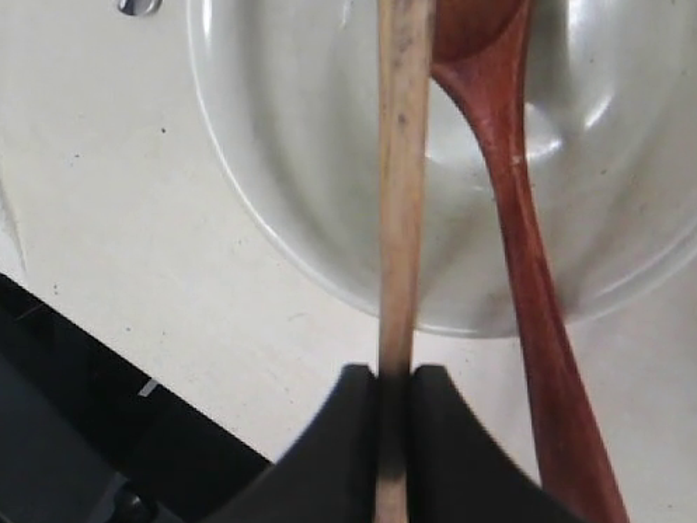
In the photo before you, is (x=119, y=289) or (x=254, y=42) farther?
(x=119, y=289)

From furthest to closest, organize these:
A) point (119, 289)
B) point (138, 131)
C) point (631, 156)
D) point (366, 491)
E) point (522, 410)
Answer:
1. point (119, 289)
2. point (138, 131)
3. point (522, 410)
4. point (631, 156)
5. point (366, 491)

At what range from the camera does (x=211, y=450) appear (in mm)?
460

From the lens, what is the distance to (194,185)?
9.87 inches

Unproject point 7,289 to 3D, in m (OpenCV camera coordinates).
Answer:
(-0.185, 0.015, 0.387)

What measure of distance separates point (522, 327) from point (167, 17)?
16.5 centimetres

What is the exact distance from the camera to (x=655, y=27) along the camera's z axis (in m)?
0.158

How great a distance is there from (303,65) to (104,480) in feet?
1.156

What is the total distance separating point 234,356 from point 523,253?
0.497 feet

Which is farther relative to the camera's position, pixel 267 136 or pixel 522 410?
pixel 522 410

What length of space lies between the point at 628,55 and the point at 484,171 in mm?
47

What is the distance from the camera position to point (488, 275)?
16.7cm

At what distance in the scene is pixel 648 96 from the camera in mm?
162

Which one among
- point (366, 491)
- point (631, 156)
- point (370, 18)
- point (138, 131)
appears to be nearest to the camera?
point (366, 491)

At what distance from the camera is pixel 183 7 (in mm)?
230

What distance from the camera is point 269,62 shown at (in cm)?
17.9

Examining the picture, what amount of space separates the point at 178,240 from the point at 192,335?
0.039 m

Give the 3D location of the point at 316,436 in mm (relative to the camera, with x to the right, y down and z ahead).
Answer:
(-4, 23, 90)

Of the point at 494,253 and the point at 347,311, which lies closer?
the point at 494,253

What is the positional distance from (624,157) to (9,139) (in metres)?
0.240

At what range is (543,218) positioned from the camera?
0.174 meters

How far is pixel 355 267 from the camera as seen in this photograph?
171 millimetres

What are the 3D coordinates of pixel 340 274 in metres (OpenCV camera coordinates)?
(-0.002, 0.003, 0.170)
